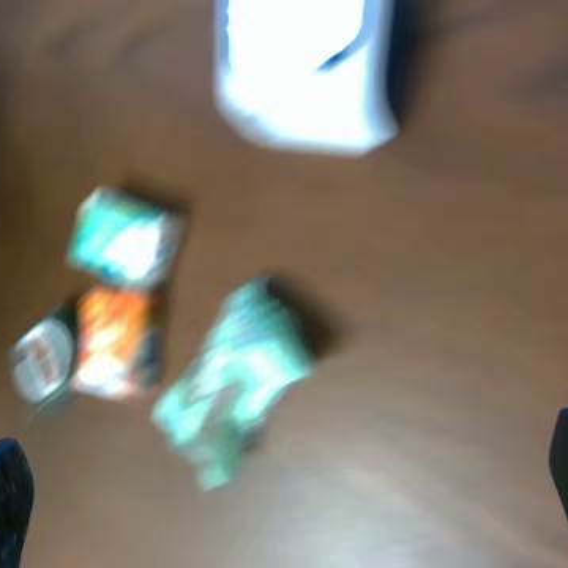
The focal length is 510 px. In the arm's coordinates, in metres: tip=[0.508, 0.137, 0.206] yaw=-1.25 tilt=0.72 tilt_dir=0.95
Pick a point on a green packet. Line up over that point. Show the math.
Green packet: at (210, 411)
Where the gripper would land: (452, 392)
Error right in the image ≈ -0.135 m
Error up in the image ≈ -0.014 m
Image right, in the arm's axes = (cos(yaw), sin(yaw)) = (cos(-1.25), sin(-1.25)) = (0.315, -0.949)
Image up, in the arm's axes = (-sin(yaw), cos(yaw)) = (0.949, 0.315)
Move = error right × image right + error up × image up = -0.135 × (0.315, -0.949) + (-0.014) × (0.949, 0.315) = (-0.056, 0.124) m
Target = tip + move = (0.508, 0.137) + (-0.056, 0.124) = (0.452, 0.261) m
Distance to move = √((-0.056)² + 0.124²) = 0.136 m
Lined up before the move (within 0.02 m)? 0.136 ≥ 0.02, so no
